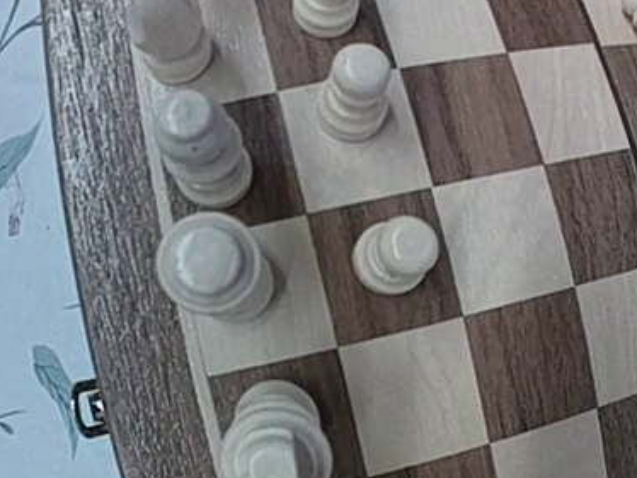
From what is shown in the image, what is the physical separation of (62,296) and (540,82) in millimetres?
140

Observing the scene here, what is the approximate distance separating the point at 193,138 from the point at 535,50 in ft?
0.32

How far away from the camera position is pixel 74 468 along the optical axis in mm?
141

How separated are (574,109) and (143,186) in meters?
0.11

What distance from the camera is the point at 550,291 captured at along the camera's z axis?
13.1 centimetres

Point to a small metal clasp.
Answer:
(92, 409)

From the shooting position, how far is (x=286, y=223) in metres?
0.13

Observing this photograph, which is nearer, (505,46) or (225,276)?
(225,276)

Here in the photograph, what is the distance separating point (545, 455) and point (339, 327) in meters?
0.06

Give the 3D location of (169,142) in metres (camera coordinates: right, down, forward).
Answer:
(-0.024, -0.016, 0.092)

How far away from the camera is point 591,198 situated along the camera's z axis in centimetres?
13.5

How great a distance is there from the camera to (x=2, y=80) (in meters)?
0.16

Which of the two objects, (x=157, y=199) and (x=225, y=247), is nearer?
(x=225, y=247)

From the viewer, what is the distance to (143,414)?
12.2 cm

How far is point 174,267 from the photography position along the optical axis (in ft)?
0.27

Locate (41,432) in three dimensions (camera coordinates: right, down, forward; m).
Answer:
(-0.077, 0.053, 0.142)

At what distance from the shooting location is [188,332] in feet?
0.41

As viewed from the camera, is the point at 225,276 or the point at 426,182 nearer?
the point at 225,276
